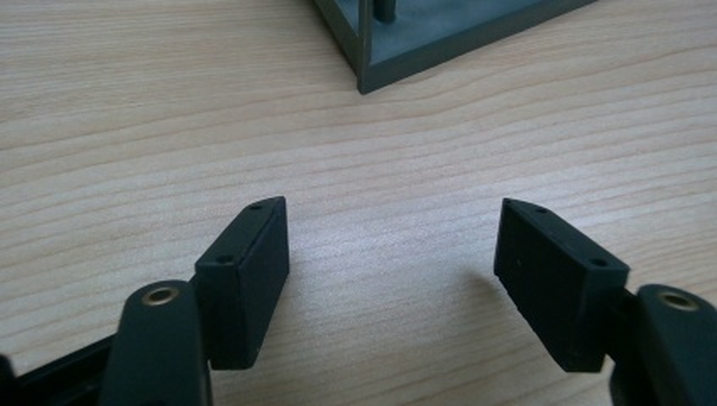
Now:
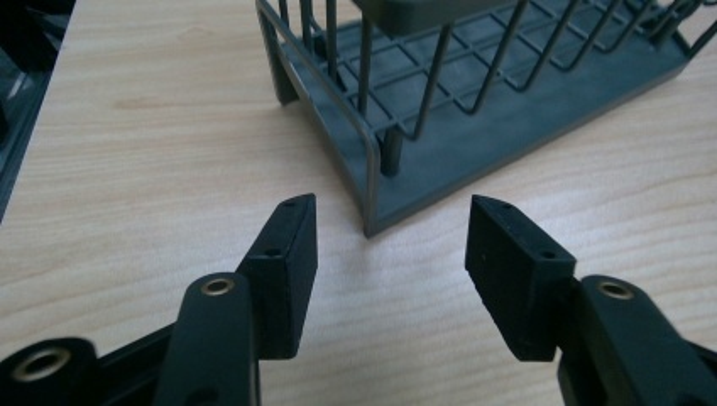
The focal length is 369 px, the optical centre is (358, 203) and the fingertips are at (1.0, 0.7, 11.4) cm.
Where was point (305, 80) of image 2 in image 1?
out of view
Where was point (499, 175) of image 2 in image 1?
[504, 43]
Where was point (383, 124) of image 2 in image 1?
out of view
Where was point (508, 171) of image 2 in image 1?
[514, 40]
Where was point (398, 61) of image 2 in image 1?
out of view
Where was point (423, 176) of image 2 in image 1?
[423, 26]
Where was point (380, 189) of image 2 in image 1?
[374, 33]
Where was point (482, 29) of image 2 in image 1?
out of view
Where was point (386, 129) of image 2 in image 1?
out of view
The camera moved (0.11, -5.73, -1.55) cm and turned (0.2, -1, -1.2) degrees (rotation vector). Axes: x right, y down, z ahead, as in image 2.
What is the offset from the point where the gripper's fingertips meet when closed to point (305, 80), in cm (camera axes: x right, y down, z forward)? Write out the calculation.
Match in image 1: out of view, so can't triangulate
Depth ≈ 15.7 cm
Right of the camera = (x - centre x) * depth / focal length = (305 - 358) * 15.7 / 369 = -2.3 cm
Down from the camera = (y - centre y) * depth / focal length = (80 - 203) * 15.7 / 369 = -5.2 cm
From the fingertips = (right, down, depth) - fingertips = (-2.3, -5.2, 15.7) - (1.0, 0.7, 11.4) = (-3.3, -5.9, 4.3) cm
Is that point where the fingertips would close? no
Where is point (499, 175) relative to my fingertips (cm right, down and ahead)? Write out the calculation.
Match in image 1: (504, 43)
Lens distortion: small
With the camera's turn undone = (504, 43) rotated by (-0.2, 1, 1.2) degrees = (515, 47)
Parallax in y = 47 - 175 = -128 px
Pixels from centre = 47 - 203 = -156 px
Depth = (focal length * move down - pixels from centre * move ahead) / parallax = (369 * (-5.73) - (-156) * (-1.55)) / (-128) = (-2114.37 - 241.8) / (-128) = -2356.17 / (-128) = 18.4 cm
Right of the camera = (x - centre x) * depth / focal length = (499 - 358) * 18.4 / 369 = 7.0 cm
Down from the camera = (y - centre y) * depth / focal length = (175 - 203) * 18.4 / 369 = -1.4 cm
From the fingertips = (right, down, depth) - fingertips = (7.0, -1.4, 18.4) - (1.0, 0.7, 11.4) = (6.0, -2.1, 7.0) cm
Is that point where the fingertips would close? no
